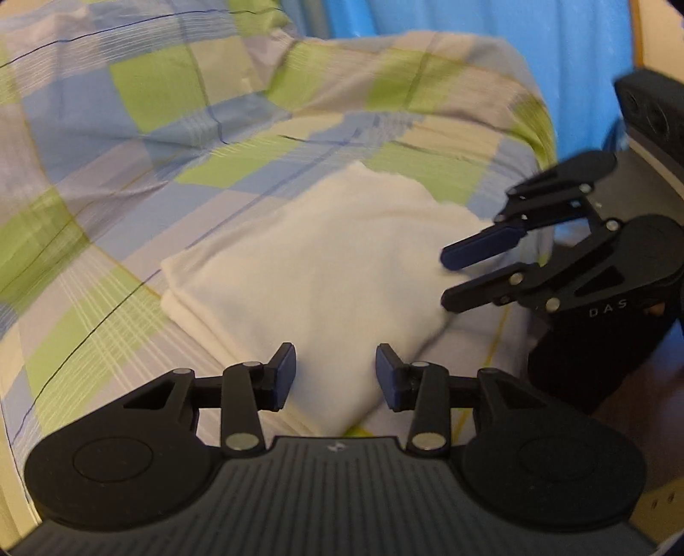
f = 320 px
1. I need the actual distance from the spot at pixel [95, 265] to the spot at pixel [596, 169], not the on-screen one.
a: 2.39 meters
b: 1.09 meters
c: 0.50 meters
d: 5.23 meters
c: 0.50 meters
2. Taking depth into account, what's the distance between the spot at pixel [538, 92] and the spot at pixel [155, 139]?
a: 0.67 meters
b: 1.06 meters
a: 0.67 meters
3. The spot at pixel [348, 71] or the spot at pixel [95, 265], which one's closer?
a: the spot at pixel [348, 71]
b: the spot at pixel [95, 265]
b: the spot at pixel [95, 265]
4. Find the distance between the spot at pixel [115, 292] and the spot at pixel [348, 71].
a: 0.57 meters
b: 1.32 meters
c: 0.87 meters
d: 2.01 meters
a: 0.57 meters
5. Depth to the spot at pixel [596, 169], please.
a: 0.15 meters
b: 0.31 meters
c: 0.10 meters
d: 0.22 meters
a: 0.15 meters
